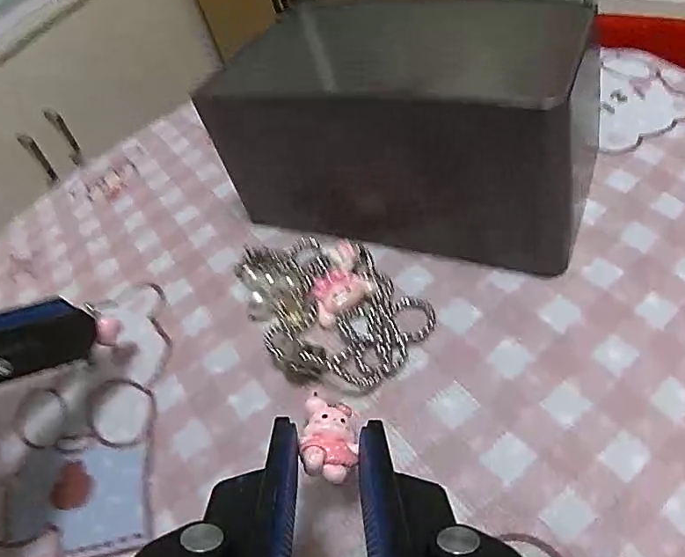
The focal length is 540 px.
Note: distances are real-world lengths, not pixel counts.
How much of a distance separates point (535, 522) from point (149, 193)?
26.0 centimetres

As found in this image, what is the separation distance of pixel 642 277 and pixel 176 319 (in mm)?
180

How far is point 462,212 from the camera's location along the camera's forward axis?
0.180 metres

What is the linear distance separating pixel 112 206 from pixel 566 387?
0.260 m

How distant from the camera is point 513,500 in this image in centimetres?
13.3

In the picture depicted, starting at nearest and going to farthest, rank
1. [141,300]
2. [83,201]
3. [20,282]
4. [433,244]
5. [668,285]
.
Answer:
[668,285] → [433,244] → [141,300] → [20,282] → [83,201]

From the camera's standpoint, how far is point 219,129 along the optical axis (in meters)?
0.209

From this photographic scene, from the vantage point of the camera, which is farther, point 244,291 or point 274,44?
point 274,44

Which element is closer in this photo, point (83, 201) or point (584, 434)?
point (584, 434)

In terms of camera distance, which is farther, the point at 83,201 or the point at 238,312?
the point at 83,201

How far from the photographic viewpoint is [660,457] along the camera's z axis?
12.8 cm

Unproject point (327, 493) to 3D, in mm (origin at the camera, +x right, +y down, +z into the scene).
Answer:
(-4, 62, 149)

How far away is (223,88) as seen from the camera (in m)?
0.217

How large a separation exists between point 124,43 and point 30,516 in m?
0.951

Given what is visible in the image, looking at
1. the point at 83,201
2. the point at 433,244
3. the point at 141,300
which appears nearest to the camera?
the point at 433,244

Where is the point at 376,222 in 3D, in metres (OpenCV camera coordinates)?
(0.013, -0.021, 0.206)

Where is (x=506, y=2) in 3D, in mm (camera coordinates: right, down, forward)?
(69, -117, 202)

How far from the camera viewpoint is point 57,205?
0.323 m

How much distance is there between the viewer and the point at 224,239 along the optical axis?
24.6 cm

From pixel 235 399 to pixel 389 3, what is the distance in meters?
0.185

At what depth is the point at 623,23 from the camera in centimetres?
109.9

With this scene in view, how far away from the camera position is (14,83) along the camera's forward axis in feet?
2.286

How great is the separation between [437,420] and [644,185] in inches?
5.29
